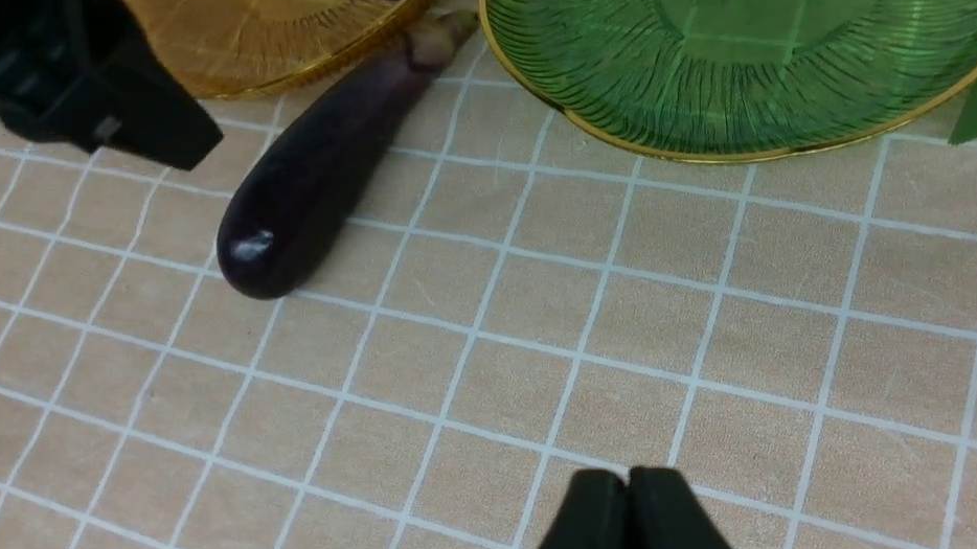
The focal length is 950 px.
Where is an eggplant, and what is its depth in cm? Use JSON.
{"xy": [302, 188], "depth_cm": 40.6}
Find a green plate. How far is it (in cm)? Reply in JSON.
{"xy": [734, 28], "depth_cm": 39.2}
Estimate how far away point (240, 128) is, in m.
0.459
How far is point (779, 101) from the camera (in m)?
0.373
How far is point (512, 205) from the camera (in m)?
0.396
